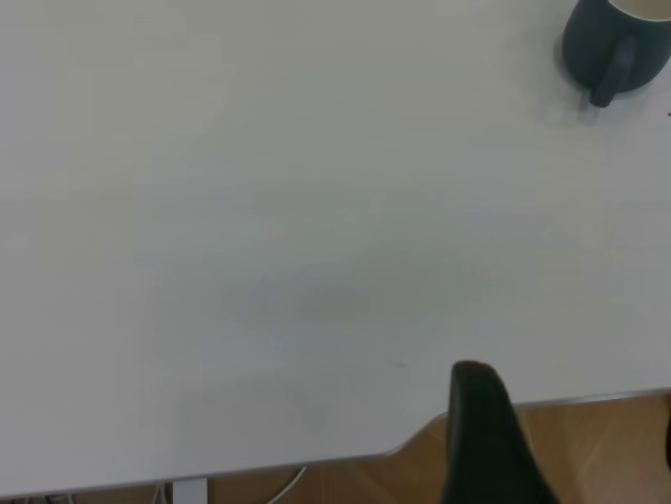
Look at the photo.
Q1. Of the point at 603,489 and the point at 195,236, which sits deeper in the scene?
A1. point at 603,489

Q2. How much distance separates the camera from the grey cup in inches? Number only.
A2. 18.0

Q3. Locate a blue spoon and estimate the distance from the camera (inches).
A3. No blue spoon visible

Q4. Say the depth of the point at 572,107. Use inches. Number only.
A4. 21.2

